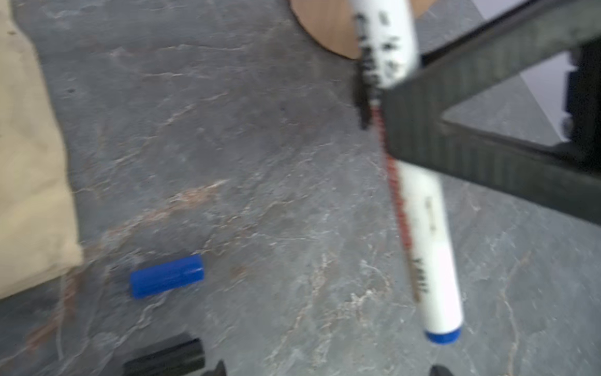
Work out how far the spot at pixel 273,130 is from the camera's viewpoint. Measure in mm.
262 mm
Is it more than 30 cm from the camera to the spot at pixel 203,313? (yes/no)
no
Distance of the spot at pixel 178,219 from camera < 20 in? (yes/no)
yes
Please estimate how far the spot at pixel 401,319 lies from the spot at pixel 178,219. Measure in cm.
16.3 cm
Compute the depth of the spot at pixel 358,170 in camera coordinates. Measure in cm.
28.3 cm
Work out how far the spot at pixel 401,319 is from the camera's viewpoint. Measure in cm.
24.4 cm
